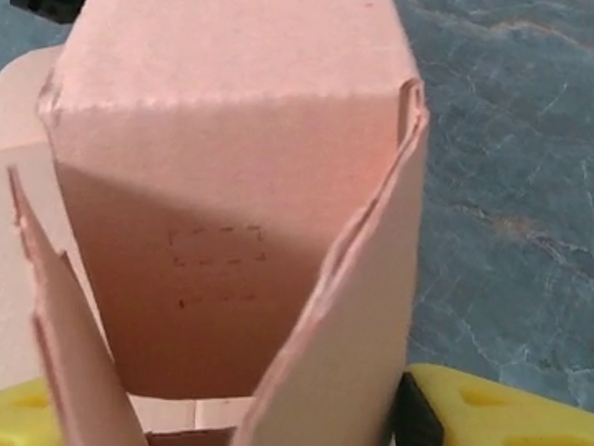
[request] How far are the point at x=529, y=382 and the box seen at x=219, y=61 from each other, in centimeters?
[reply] 22.4 cm
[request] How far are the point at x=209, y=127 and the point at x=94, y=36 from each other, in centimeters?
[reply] 2.1 cm
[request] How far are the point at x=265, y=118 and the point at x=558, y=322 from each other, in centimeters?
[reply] 22.9 cm
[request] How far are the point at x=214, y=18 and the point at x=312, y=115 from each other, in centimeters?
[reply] 2.0 cm
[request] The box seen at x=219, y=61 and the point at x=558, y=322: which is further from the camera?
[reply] The point at x=558, y=322
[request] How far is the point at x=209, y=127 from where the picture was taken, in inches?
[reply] 2.5 in
